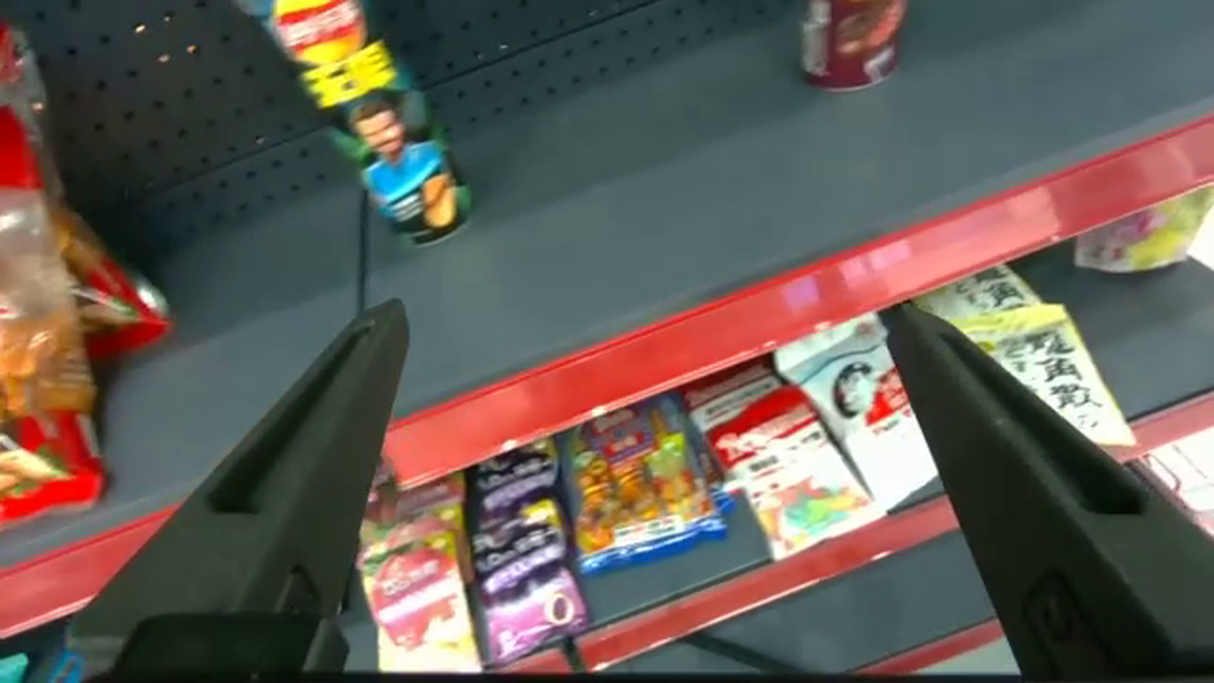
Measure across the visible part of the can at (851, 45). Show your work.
Physical size: about 6.2 cm
Edges: (803, 45), (896, 45)
Apparent size = 896 - 803 = 93 px
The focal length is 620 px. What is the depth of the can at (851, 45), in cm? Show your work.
Depth = focal length * physical size / apparent size = 620 * 6.2 / 93 = 41.3 cm
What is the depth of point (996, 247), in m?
0.349
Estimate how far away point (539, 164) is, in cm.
48.8
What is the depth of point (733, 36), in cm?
54.5
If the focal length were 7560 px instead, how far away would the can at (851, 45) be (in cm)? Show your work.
Depth = focal length * physical size / apparent size = 7560 * 6.2 / 93 = 504.0 cm
